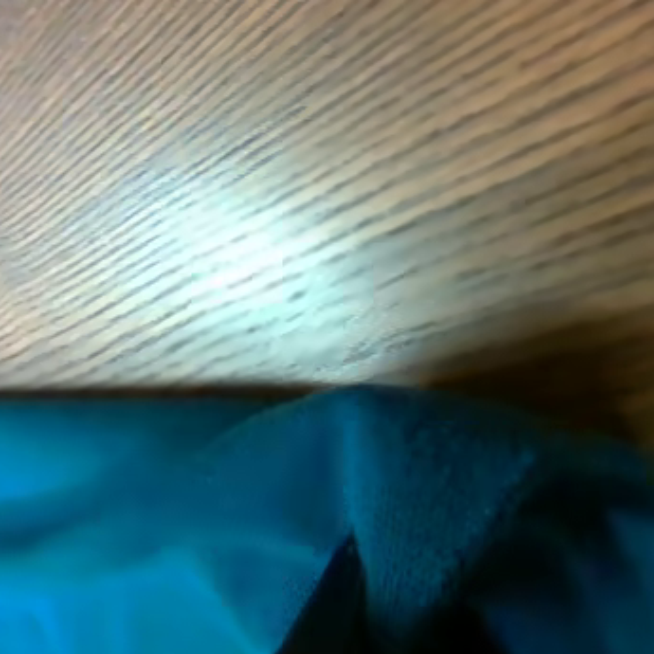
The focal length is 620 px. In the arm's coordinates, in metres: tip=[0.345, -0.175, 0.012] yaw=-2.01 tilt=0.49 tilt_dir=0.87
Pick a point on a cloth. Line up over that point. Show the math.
Cloth: at (48, 539)
Where the gripper would land: (456, 491)
Error right in the image ≈ -0.132 m
Error up in the image ≈ -0.054 m
Image right, in the arm's axes = (cos(yaw), sin(yaw)) = (cos(-2.01), sin(-2.01)) = (-0.425, -0.905)
Image up, in the arm's axes = (-sin(yaw), cos(yaw)) = (0.905, -0.425)
Move = error right * image right + error up * image up = -0.132 * (-0.425, -0.905) + (-0.054) * (0.905, -0.425) = (0.007, 0.142) m
New position = tip + move = (0.345, -0.175) + (0.007, 0.142) = (0.352, -0.033) m
Distance to move = sqrt(0.007^2 + 0.142^2) = 0.142 m
Lined up before moving (within 0.02 m)? 0.142 >= 0.02, so no
